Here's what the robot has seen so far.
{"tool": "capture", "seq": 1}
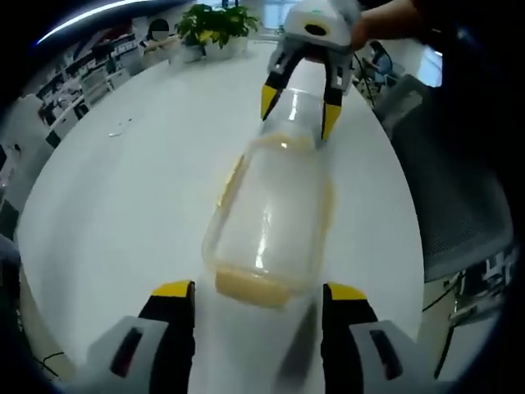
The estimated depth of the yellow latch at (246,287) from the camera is 13.8 centimetres.
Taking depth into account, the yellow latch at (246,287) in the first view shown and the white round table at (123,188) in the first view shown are 21.5 centimetres apart.
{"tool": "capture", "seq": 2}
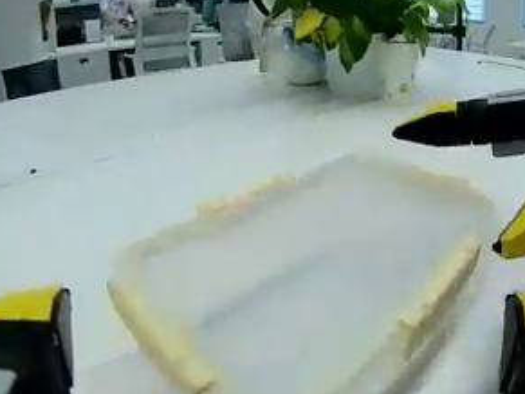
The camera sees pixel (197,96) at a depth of 74.9 centimetres.
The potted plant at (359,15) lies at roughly 57.8 centimetres from the camera.
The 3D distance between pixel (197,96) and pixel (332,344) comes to 64.3 centimetres.
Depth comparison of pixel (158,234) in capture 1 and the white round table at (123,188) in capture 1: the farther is the white round table at (123,188) in capture 1.
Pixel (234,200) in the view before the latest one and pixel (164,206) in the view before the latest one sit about 8.4 centimetres from each other.
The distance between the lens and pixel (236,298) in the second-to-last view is 13.6 centimetres.
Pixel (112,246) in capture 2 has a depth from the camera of 28.3 centimetres.
